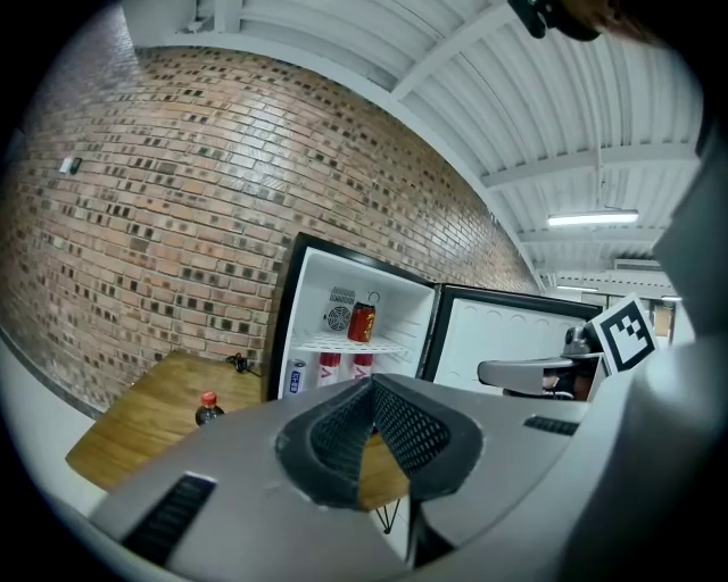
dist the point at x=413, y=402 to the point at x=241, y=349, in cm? 87.6 cm
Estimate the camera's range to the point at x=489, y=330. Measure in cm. 37.9 cm
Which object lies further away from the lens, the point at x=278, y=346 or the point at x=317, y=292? the point at x=317, y=292
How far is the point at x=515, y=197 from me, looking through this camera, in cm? 188.0 cm
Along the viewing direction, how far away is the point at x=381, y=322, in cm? 65.6 cm
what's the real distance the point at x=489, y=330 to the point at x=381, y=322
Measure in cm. 37.9 cm
